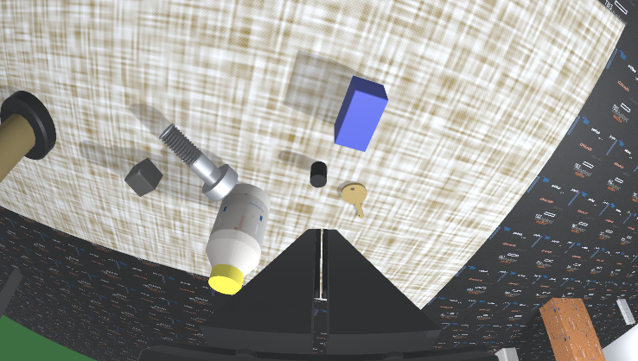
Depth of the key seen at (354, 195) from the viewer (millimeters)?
Approximately 343 mm
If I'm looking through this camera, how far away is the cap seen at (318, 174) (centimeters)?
Approximately 30.4 cm
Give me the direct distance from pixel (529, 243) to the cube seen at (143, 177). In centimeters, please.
Approximately 164.2 cm
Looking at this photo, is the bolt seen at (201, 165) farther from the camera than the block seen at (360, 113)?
Yes
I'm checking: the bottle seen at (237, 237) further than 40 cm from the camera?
No
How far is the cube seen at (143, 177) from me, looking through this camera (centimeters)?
Approximately 30.8 cm
